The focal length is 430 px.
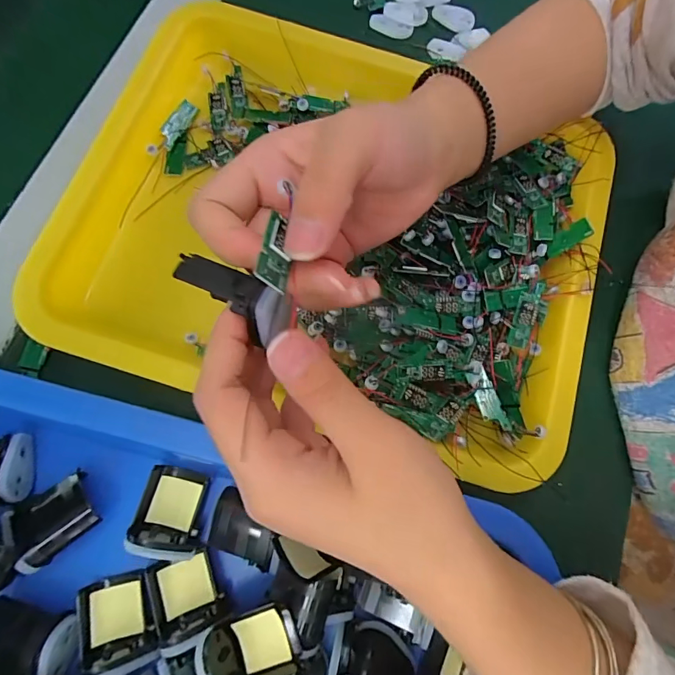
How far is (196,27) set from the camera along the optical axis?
0.301m

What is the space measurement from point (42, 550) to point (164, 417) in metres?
0.089

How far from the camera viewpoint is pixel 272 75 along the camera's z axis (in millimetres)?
311

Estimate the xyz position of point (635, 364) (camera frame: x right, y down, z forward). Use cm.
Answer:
(18.4, 1.5, 24.9)

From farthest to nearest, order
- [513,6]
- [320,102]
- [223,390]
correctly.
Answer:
[513,6], [320,102], [223,390]

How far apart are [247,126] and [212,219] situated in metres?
0.196

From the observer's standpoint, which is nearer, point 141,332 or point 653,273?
point 653,273

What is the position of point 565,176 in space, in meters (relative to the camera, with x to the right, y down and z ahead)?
(0.164, -0.116, 0.286)

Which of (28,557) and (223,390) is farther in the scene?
(28,557)

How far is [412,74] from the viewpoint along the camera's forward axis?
0.955 feet

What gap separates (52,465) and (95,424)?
0.053 metres

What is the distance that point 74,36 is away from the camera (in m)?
1.190

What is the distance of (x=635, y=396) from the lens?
250 mm

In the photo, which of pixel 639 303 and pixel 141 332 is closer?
pixel 639 303

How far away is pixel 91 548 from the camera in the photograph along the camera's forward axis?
259 mm

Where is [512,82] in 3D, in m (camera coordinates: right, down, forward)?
(0.106, -0.154, 0.239)

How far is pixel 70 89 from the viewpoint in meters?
1.294

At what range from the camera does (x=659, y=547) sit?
288 millimetres

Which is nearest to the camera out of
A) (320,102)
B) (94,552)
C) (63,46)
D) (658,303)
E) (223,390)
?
(223,390)

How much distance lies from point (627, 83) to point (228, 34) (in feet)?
0.895

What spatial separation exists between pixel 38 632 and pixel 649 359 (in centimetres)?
35.9

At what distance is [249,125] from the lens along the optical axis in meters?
0.310

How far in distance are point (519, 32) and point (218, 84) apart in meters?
0.218
